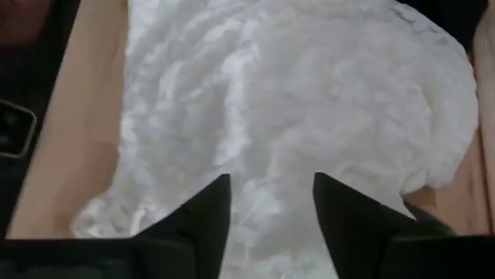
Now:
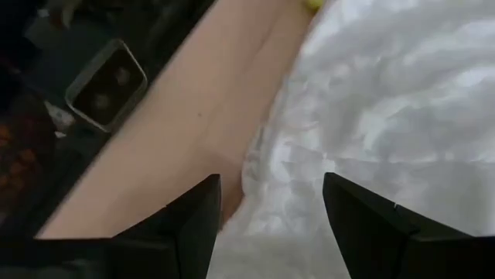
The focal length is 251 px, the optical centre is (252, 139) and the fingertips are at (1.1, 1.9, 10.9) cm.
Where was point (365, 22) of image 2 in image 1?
[158, 20]
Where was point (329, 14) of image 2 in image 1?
[132, 16]
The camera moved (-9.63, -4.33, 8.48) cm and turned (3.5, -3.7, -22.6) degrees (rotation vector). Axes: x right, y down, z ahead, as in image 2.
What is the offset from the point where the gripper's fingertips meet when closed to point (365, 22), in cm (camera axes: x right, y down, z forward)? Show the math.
In image 1: (158, 20)
Lens distortion: small
With the camera's turn undone = (158, 20) rotated by (-3.5, 3.7, 22.6) degrees = (225, 17)
Disparity in x = 225 − 365 = -140 px
Pixels from centre = 225 − 252 = -27 px
Depth = (focal length × move right − pixels from centre × move ahead) / disparity = (251 × (-9.63) − (-27) × 8.48) / (-140) = (-2417.13 − (-228.96)) / (-140) = -2188.17 / (-140) = 15.6 cm
Right of the camera = (x − centre x) × depth / focal length = (365 − 252) × 15.6 / 251 = 7.0 cm
Down from the camera = (y − centre y) × depth / focal length = (22 − 139) × 15.6 / 251 = -7.3 cm
Offset = (right, down, depth) − fingertips = (7.0, -7.3, 15.6) − (1.1, 1.9, 10.9) = (5.9, -9.2, 4.7) cm
Between the fingers? no
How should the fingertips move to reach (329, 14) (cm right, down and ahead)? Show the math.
In image 1: (132, 16)
Lens distortion: small
With the camera's turn undone = (132, 16) rotated by (-3.5, 3.7, 22.6) degrees = (204, 5)
Disparity in x = 204 − 329 = -125 px
Pixels from centre = 204 − 252 = -48 px
Depth = (focal length × move right − pixels from centre × move ahead) / disparity = (251 × (-9.63) − (-48) × 8.48) / (-125) = (-2417.13 − (-407.04)) / (-125) = -2010.09 / (-125) = 16.1 cm
Right of the camera = (x − centre x) × depth / focal length = (329 − 252) × 16.1 / 251 = 4.9 cm
Down from the camera = (y − centre y) × depth / focal length = (14 − 139) × 16.1 / 251 = -8.0 cm
Offset = (right, down, depth) − fingertips = (4.9, -8.0, 16.1) − (1.1, 1.9, 10.9) = (3.8, -9.9, 5.2) cm
Between the fingers? no
